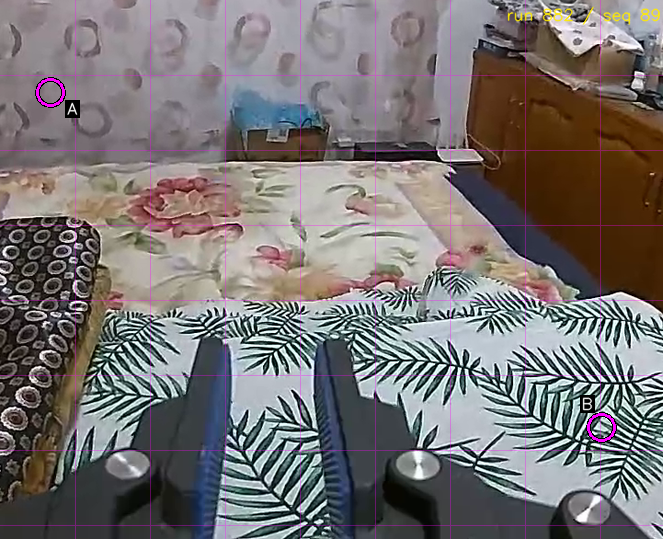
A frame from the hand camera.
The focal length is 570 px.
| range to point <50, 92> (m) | 1.8 |
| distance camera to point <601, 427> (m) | 0.4 |
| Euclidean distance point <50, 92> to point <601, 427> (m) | 2.0 |
